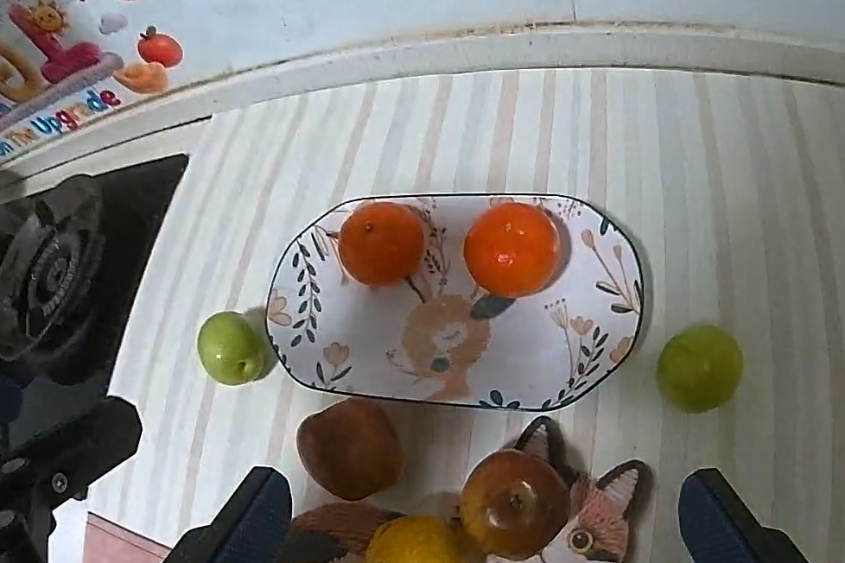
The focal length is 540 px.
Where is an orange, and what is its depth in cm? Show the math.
Pixel: (512, 245)
Opposite edges: (464, 242), (559, 258)
Size in the image = √((559 − 464)² + (258 − 242)²) = 96 px
True size ≈ 6.4 cm
Depth = focal length × true size ÷ size in the image = 540 × 6.4 ÷ 96 = 36.0 cm
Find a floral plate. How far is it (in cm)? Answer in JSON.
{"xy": [431, 338], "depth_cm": 38.1}
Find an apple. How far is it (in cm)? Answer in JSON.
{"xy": [234, 351], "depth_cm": 37.3}
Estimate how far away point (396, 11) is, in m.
0.43
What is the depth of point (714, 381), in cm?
29.0
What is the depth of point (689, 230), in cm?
37.8
